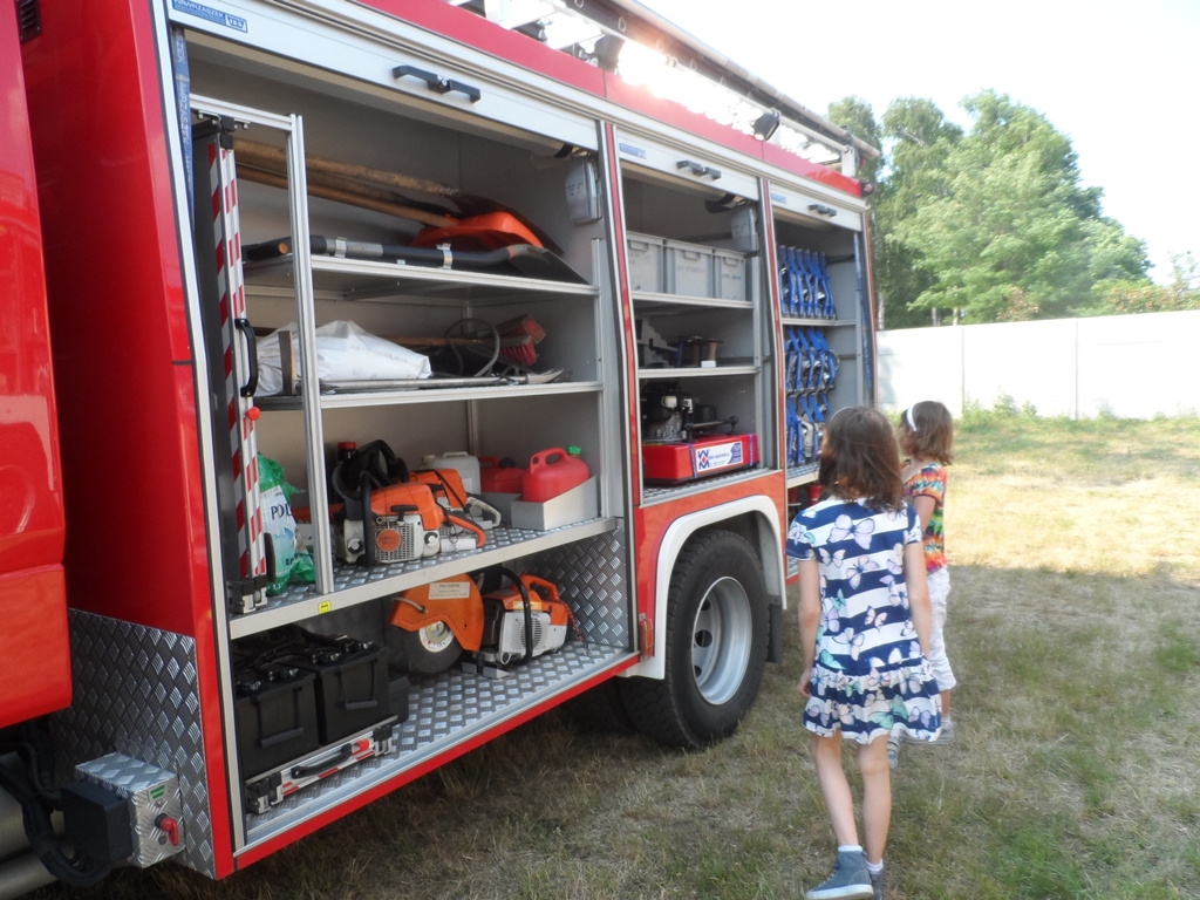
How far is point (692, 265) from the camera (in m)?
4.062
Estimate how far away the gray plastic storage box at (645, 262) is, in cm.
383.6
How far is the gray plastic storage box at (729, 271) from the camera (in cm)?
435.5
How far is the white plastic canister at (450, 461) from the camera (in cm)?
365.0
